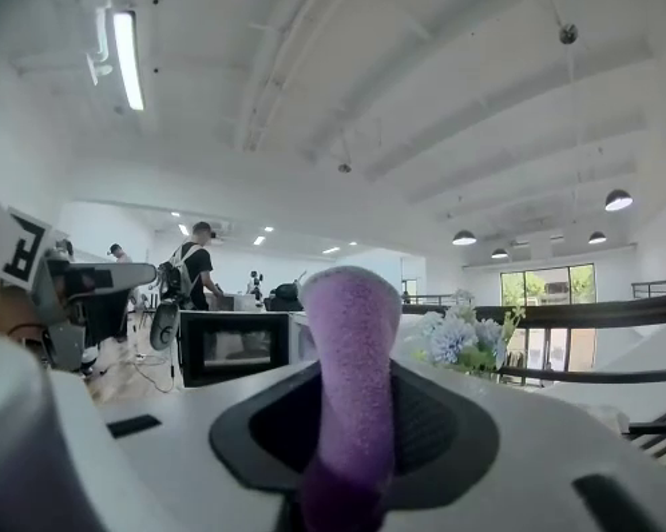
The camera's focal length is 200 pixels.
Q: Give me the direct distance from the spot at column 403, row 225 to the spot at column 506, row 325. (in feet) Answer in JSON.
A: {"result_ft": 16.5}
Q: Order the spot at column 201, row 193 and the spot at column 492, row 284 by distance to the camera: which is closest? Answer in JSON.
A: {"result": "spot at column 201, row 193"}
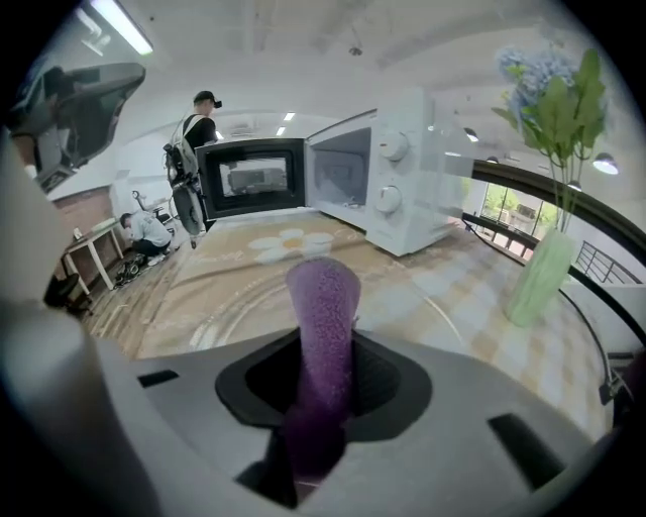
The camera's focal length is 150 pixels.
Q: Give me the direct distance from the spot at column 448, row 252 to the microwave seen at column 405, row 172. (in feet) Answer in JSON.
A: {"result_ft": 0.7}
Q: Order the microwave seen at column 405, row 172 and the spot at column 448, row 252 by distance to the camera: which is closest? Answer in JSON.
A: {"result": "microwave seen at column 405, row 172"}
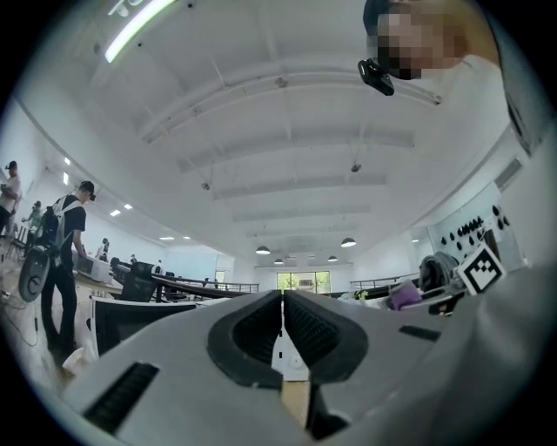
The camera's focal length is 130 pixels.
Q: Give me the direct distance from the spot at column 318, row 226 to the spot at column 292, row 128. (in feet) Answer in JSON.
A: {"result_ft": 14.0}
Q: Order the spot at column 318, row 226 and the spot at column 236, row 149 by distance to the camera: which is closest? Answer in JSON.
A: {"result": "spot at column 236, row 149"}
